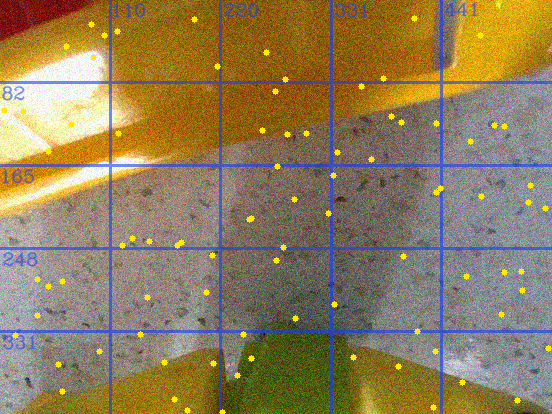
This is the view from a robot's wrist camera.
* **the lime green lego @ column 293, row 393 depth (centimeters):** 8.4
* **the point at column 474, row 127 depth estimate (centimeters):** 8.9
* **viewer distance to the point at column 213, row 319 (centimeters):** 11.0
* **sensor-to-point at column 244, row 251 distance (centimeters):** 10.4
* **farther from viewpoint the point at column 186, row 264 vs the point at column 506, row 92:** point at column 186, row 264
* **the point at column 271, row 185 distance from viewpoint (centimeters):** 10.0
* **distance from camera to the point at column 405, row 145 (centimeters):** 9.2
